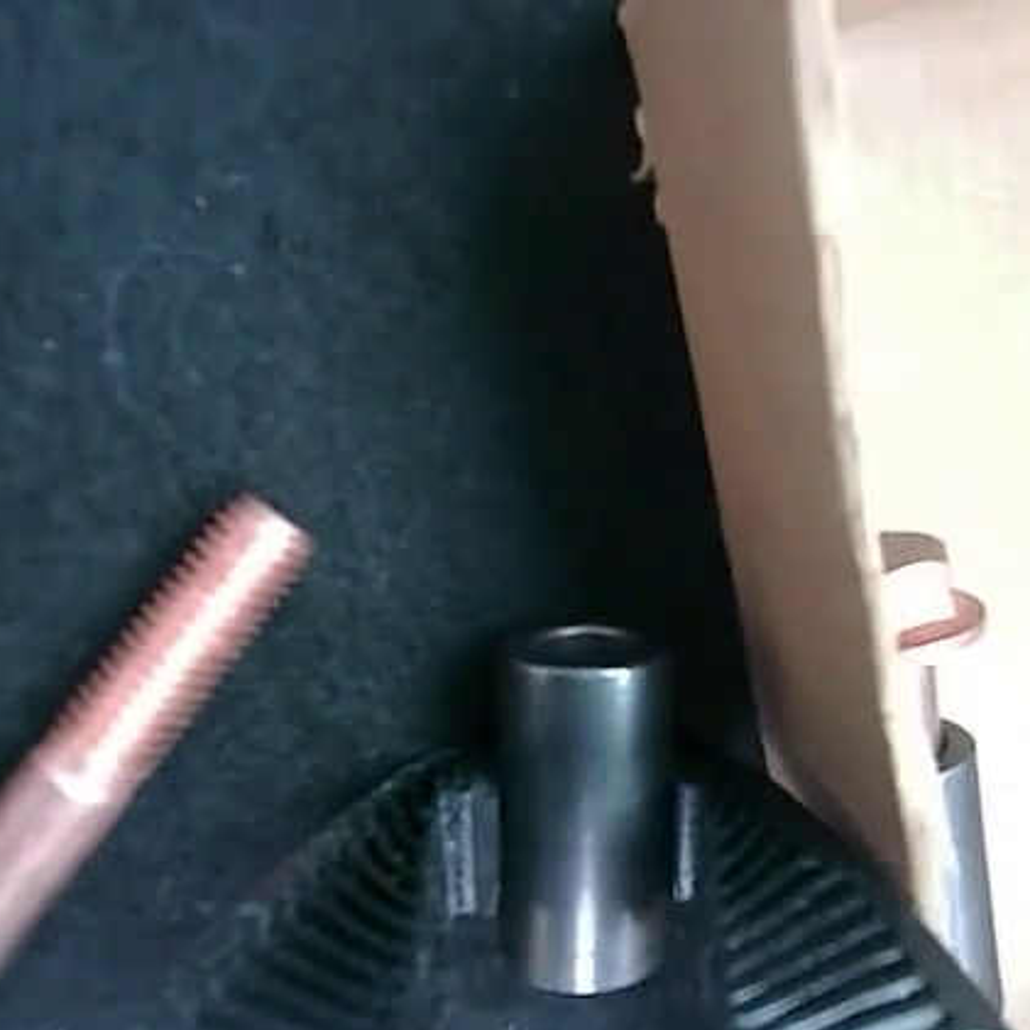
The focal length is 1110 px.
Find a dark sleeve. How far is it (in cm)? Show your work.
Pixel: (581, 737)
Opposite edges: (503, 812), (674, 809)
Apparent span = √((674 - 503)² + (812 - 809)²) = 171 px
Real span ≈ 1.8 cm
Distance = focal length · real span / apparent span = 1110 · 1.8 / 171 = 11.7 cm
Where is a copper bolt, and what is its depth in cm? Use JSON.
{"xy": [91, 737], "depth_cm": 11.2}
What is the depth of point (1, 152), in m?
0.104
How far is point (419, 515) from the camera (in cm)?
12.4
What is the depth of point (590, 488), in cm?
12.9
